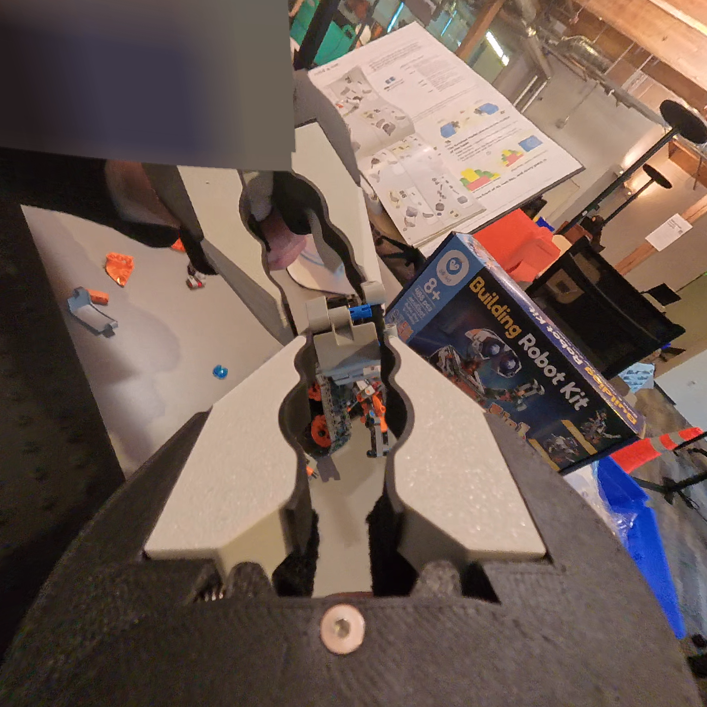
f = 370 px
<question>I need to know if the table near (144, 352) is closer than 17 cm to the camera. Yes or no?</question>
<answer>no</answer>
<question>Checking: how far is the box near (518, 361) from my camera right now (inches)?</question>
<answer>18.2</answer>
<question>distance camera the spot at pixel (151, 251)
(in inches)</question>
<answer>18.6</answer>
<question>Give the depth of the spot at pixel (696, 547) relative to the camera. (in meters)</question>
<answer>3.094</answer>
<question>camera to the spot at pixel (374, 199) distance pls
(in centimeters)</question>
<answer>55.9</answer>
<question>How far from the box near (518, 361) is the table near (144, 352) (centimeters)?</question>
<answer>42.4</answer>
